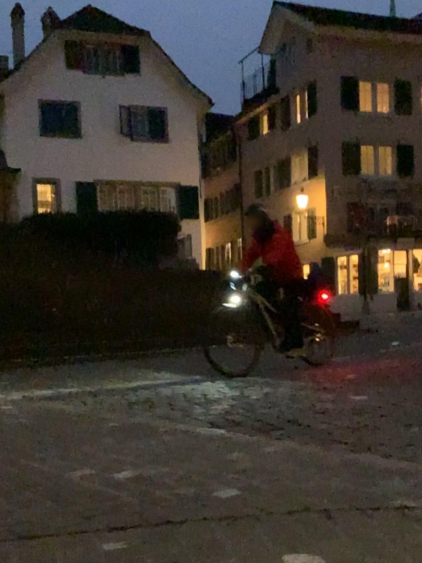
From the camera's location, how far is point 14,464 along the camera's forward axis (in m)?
3.79

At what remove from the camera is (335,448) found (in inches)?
152

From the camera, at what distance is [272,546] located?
2282mm

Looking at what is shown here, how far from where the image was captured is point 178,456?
3840 mm

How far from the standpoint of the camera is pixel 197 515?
8.96 feet

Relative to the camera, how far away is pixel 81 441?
4355 mm
